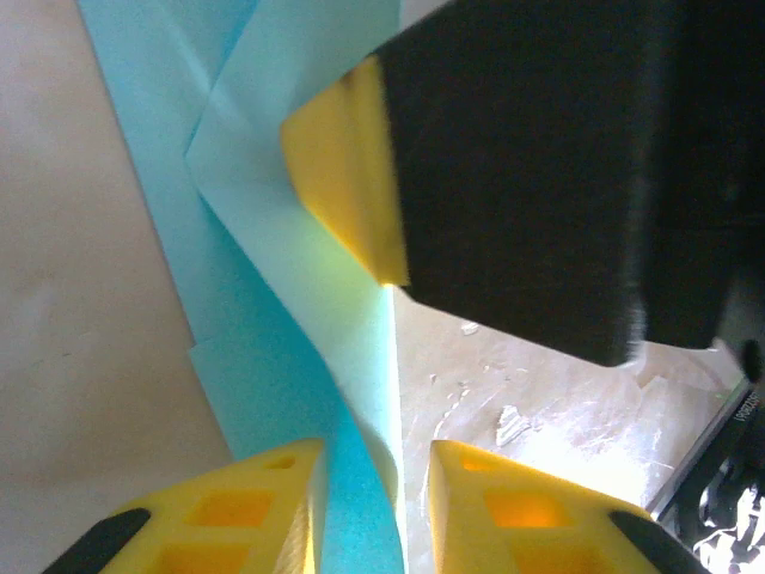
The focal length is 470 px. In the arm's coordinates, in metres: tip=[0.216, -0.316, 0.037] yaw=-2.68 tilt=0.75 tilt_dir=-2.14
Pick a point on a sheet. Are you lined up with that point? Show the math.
Sheet: at (263, 383)
Where the gripper would land if lowered vertically: (318, 428)
Gap right in the picture: about -0.013 m
Gap up in the picture: about 0.013 m
Picture right, in the arm's axes = (cos(yaw), sin(yaw)) = (cos(-2.68), sin(-2.68)) = (-0.895, -0.445)
Picture up, in the arm's axes = (-sin(yaw), cos(yaw)) = (0.445, -0.895)
Move = gap right * picture right + gap up * picture up = -0.013 * (-0.895, -0.445) + 0.013 * (0.445, -0.895) = (0.017, -0.006) m
Target = tip + move = (0.216, -0.316) + (0.017, -0.006) = (0.233, -0.322) m
Distance to move = sqrt(0.017^2 + (-0.006)^2) = 0.018 m
Lined up (within 0.02 m)? 0.018 < 0.02, so yes
